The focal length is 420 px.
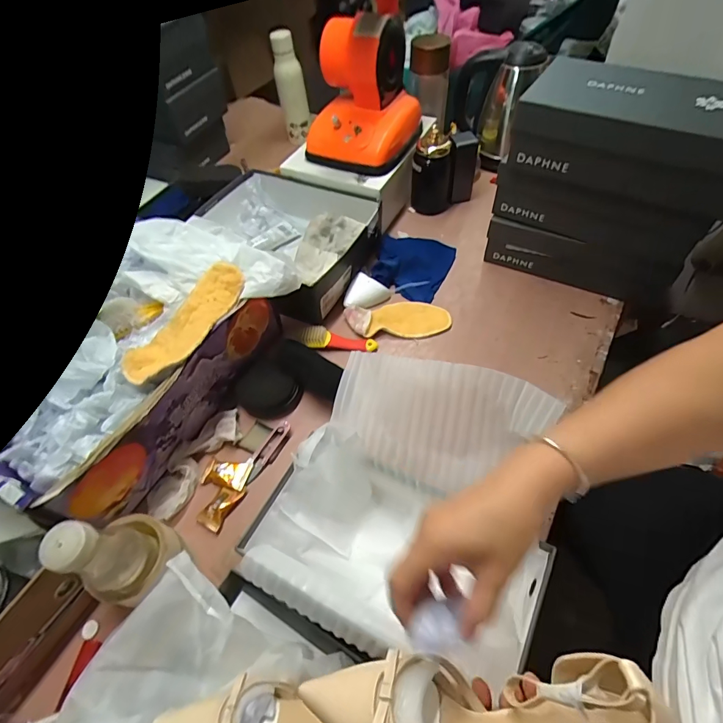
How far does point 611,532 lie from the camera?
0.555m

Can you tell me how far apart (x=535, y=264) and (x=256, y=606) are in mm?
686

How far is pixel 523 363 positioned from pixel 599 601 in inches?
13.07

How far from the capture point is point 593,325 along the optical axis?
27.13 inches

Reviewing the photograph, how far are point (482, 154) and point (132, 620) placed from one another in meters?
1.019

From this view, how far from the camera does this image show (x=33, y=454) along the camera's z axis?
1.583 ft

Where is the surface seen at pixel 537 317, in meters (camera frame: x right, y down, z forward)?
(0.296, -0.074, 0.705)

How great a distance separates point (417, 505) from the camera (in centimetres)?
52.7

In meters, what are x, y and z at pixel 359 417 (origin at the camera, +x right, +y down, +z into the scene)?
(-0.003, 0.067, 0.499)

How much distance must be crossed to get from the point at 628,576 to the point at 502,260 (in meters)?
0.528

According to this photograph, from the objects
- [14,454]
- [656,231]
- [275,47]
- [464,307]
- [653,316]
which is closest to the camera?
[14,454]

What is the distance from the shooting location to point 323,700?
32.3cm

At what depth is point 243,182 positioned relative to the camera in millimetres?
884

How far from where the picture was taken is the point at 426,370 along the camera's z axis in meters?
0.477

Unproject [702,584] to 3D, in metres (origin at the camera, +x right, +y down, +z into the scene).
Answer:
(0.264, 0.173, 0.324)

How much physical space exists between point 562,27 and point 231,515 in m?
1.075

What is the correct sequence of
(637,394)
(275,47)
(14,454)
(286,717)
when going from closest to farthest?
(637,394), (286,717), (14,454), (275,47)

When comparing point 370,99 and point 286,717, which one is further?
point 370,99

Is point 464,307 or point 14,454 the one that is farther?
point 464,307

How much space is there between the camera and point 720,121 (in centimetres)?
54.0

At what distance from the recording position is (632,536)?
548 millimetres

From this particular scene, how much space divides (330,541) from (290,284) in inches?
13.46

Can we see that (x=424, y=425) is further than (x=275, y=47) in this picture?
No
